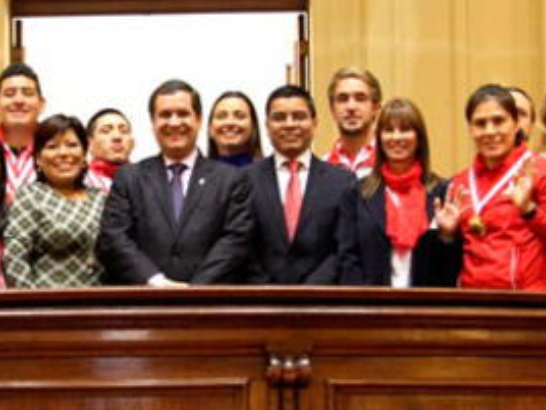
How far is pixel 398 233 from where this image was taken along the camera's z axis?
6.91 metres

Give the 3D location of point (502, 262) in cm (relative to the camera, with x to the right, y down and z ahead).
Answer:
(80, 20, 669)

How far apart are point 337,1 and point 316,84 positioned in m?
0.55

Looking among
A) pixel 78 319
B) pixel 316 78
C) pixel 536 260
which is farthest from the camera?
pixel 316 78

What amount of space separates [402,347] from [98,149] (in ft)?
7.94

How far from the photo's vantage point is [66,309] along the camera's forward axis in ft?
18.6

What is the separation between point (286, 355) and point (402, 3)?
20.5 feet

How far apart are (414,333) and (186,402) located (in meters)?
0.72

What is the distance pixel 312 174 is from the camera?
716 centimetres

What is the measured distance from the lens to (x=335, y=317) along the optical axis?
5.71 meters

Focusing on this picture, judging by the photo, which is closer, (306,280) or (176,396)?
(176,396)

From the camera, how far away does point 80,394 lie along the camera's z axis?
5.68m

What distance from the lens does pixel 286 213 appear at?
7.08 meters

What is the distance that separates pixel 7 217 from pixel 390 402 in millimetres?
1781

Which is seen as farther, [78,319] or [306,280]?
[306,280]

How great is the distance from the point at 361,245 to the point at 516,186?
2.12ft

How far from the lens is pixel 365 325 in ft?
18.8

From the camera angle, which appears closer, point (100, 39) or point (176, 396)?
point (176, 396)

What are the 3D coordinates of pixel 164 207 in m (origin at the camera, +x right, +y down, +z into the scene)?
(-0.39, 0.01, 6.80)

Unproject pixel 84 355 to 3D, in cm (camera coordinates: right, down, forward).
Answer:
(-56, 45, 569)

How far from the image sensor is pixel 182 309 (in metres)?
5.67

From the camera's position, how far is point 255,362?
5719 mm

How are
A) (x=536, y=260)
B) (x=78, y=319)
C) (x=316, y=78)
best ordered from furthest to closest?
(x=316, y=78)
(x=536, y=260)
(x=78, y=319)
